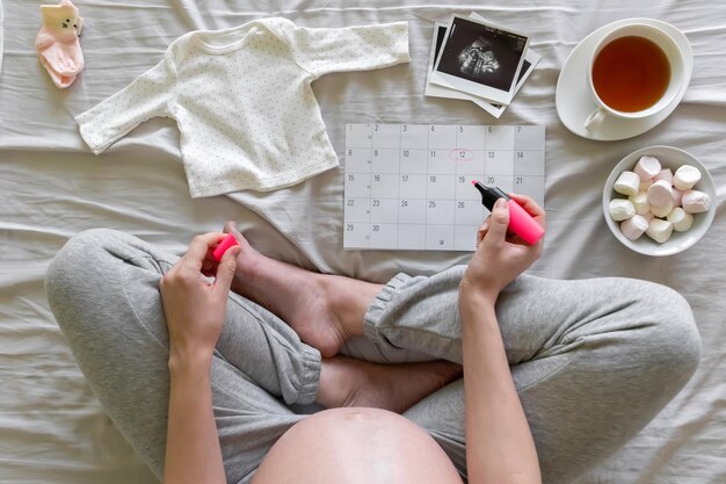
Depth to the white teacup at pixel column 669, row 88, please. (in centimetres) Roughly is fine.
Roughly 113 centimetres.

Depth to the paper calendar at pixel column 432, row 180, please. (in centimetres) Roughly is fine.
Roughly 119 centimetres.

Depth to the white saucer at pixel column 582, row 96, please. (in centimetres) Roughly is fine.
Roughly 117 centimetres.

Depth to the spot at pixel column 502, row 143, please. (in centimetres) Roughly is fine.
Roughly 118 centimetres.

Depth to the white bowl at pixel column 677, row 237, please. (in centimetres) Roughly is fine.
Roughly 113 centimetres.

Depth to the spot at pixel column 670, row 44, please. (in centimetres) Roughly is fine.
Roughly 111 centimetres.

